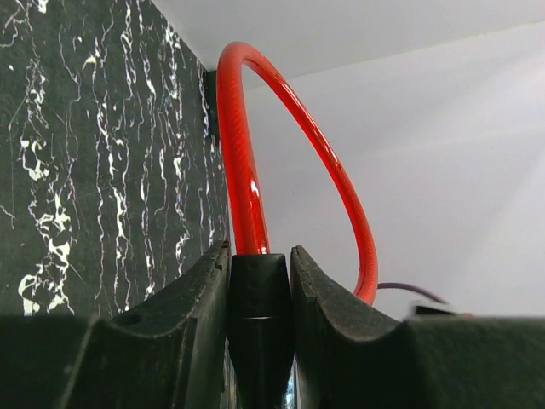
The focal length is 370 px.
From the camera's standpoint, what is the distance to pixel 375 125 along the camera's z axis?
0.860 m

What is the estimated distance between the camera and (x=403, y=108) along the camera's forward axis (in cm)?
85.1

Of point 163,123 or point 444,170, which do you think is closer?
point 163,123

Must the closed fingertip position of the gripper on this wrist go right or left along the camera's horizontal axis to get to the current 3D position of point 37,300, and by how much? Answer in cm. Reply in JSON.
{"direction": "left", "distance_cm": 21.5}

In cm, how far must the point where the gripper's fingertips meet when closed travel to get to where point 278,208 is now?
73.0

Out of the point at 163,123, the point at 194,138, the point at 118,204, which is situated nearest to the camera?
the point at 118,204

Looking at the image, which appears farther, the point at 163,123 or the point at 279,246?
the point at 279,246

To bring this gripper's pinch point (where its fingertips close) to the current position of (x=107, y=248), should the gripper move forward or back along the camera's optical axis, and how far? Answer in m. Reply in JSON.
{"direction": "forward", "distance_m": 0.293}

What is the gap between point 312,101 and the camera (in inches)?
35.91

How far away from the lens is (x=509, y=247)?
2.423ft

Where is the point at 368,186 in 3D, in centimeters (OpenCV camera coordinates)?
(21.6, -4.1, 83.6)

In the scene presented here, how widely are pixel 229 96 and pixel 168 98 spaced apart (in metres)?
0.546

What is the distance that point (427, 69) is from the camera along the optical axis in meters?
0.853

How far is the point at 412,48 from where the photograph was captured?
85.7cm

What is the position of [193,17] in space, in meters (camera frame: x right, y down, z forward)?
(-0.153, -0.362, 0.709)

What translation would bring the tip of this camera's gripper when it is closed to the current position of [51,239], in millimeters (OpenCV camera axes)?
(-218, 16, 214)

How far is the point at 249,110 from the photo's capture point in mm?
957

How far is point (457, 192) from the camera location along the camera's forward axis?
785mm

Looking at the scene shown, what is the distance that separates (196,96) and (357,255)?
1.601ft

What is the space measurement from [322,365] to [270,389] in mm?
52

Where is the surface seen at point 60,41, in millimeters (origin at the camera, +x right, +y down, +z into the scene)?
(-245, -188, 416)

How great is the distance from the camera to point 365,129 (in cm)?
86.4

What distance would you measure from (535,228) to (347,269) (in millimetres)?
379

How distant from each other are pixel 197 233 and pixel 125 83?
0.293m

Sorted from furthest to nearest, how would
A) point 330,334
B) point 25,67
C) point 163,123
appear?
point 163,123 → point 25,67 → point 330,334

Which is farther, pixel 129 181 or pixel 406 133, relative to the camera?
pixel 406 133

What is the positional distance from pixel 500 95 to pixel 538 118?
0.291ft
